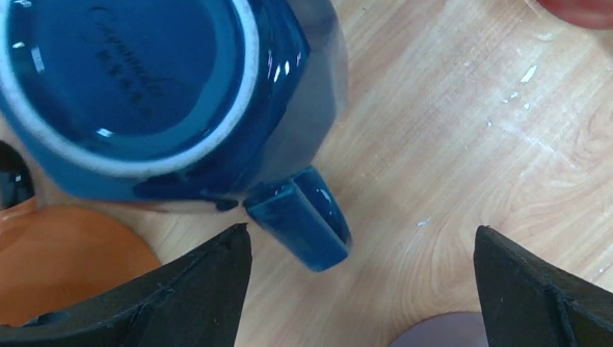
1. Camera-to-surface at column 366, row 231 range?
8.0in
2. Looking at this photo, what's the depth of the surface at column 62, row 9?
3.4in
3. i need the depth for the surface at column 387, row 316
8.2in
4. What's the z-distance of the surface at column 380, row 59 from the camera?
7.5in
5. If you measured from the camera, how much farther would the surface at column 355, row 43 be than the surface at column 129, row 201?
3.8in
6. Given 8in, is the surface at column 129, row 187 nearer the camera than that? Reply YES or NO.
YES
